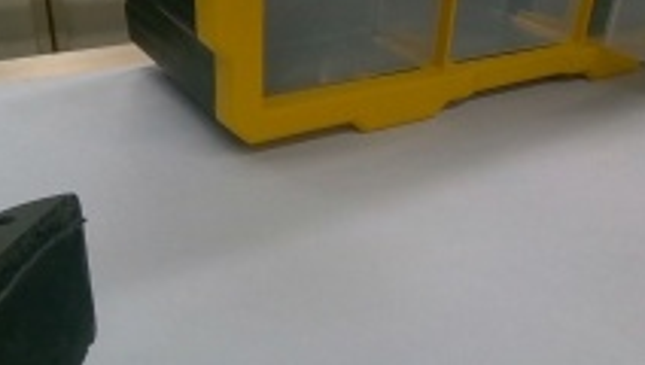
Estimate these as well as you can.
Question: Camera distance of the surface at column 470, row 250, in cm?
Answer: I'd say 26.5 cm.

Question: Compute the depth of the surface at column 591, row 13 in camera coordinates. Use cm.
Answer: The surface at column 591, row 13 sits about 42.5 cm away.

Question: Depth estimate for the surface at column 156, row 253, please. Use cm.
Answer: Depth: 25.3 cm.

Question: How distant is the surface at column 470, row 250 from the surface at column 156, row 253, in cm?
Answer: About 12.3 cm, straight-line.

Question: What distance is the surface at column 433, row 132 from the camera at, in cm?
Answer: It's roughly 35.9 cm from the lens.

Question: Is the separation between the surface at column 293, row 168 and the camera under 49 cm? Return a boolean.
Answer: true

